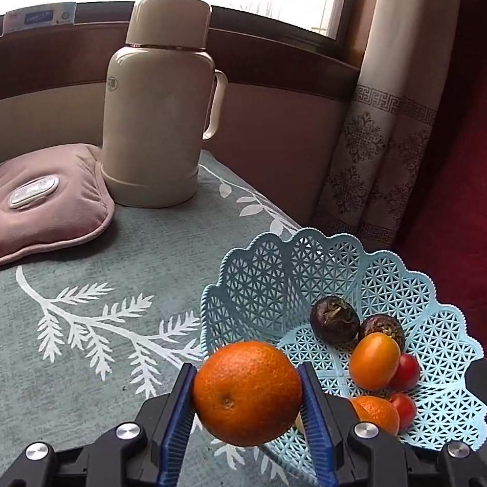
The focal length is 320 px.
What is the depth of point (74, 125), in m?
0.435
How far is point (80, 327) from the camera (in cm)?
20.6
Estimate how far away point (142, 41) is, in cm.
23.0
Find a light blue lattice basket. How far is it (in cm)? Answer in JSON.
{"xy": [265, 291], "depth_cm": 24.4}
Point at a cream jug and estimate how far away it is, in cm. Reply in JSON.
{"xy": [160, 79], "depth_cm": 25.2}
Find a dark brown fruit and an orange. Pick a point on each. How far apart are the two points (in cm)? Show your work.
Dark brown fruit: at (333, 321), depth ≈ 23.1 cm
Orange: at (248, 385), depth ≈ 9.8 cm
Gap across the image ≈ 6.5 cm
Depth gap = 23.1 - 9.8 = 13.3 cm
Total distance = sqrt(gap across the image^2 + depth gap^2) = sqrt(6.5^2 + 13.3^2) = 14.8 cm
